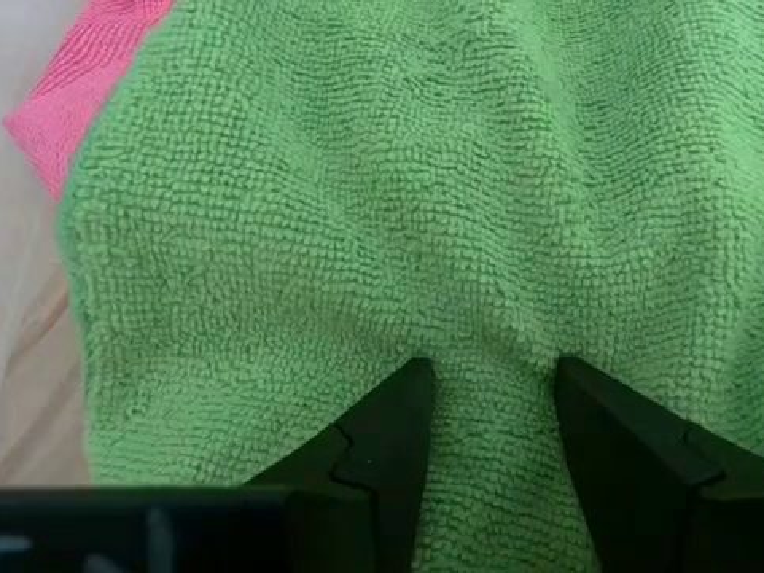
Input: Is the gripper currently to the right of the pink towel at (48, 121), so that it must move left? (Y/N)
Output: Y
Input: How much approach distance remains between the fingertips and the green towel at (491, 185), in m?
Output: That'd be 0.018m.
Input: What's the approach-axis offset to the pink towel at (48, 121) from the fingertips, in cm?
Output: 4.2cm more.
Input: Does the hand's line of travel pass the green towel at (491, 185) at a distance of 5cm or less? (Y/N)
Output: Y
